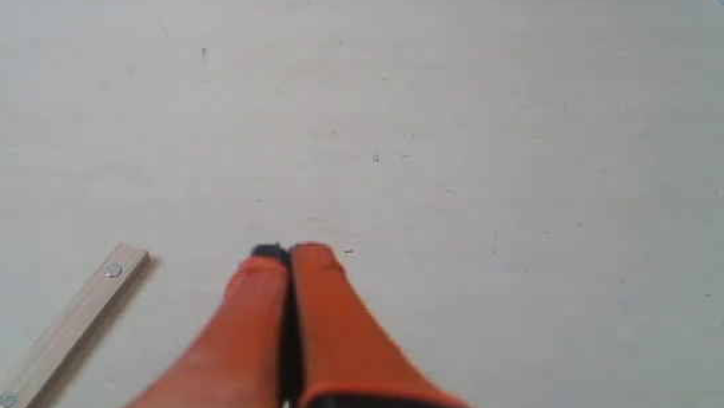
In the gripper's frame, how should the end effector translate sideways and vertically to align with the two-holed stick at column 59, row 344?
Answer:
left by 10.5 cm; down by 13.2 cm
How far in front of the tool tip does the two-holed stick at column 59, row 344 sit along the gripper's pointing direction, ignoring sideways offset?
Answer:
14.8 cm
